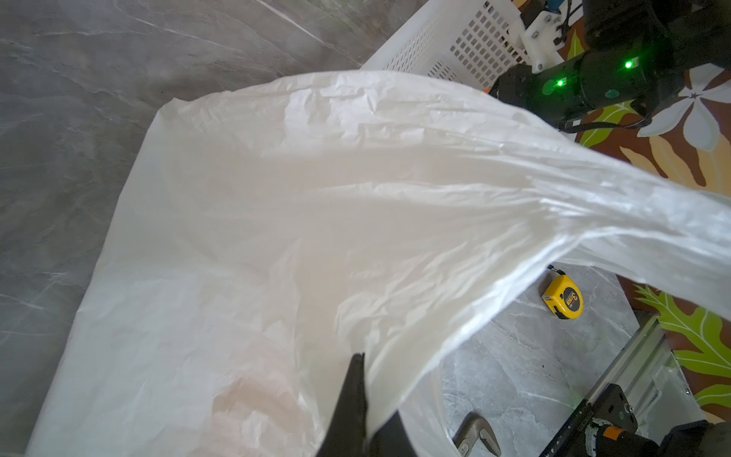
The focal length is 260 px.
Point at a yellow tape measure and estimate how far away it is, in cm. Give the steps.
Location: (562, 297)
Edge pixels: (548, 306), (573, 281)
Apparent span = sqrt((573 - 548)**2 + (306 - 281)**2) = 35 px
Physical span ~ 5.9 cm
Depth = focal length * physical span / apparent span = 260 * 5.9 / 35 = 43.8 cm
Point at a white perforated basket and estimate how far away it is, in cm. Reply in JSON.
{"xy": [453, 43], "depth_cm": 44.0}
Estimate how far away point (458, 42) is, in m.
0.44
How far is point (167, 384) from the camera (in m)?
0.20
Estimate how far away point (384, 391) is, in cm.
7.4
